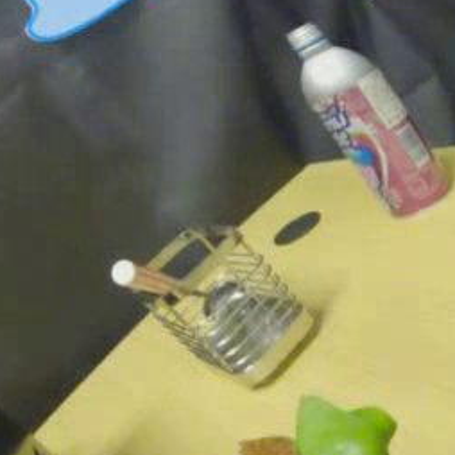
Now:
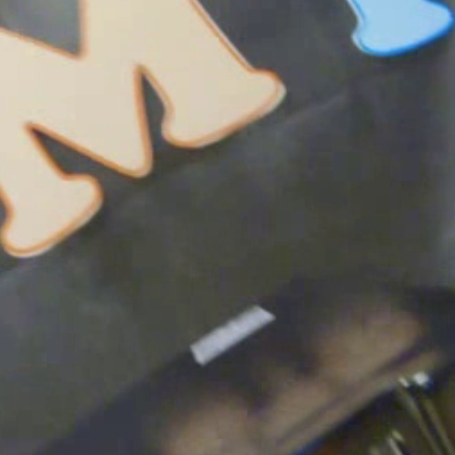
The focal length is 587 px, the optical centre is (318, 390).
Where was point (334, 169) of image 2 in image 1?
[14, 173]
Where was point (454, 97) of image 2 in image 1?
[151, 64]
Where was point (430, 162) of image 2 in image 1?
[121, 140]
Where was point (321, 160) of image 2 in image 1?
out of view
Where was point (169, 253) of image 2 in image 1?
out of view
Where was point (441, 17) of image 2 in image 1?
out of view
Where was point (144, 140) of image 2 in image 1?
out of view
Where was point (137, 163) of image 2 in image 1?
out of view
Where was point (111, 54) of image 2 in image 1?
out of view
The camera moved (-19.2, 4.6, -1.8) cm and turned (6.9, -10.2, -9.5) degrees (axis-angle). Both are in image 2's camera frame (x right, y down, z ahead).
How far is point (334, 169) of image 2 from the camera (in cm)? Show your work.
Match in image 1: (14, 173)
Lens distortion: too large to triangulate
Depth ≈ 59.9 cm
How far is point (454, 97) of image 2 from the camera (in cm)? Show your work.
Match in image 1: (151, 64)
Lens distortion: too large to triangulate
Depth ≈ 61.8 cm
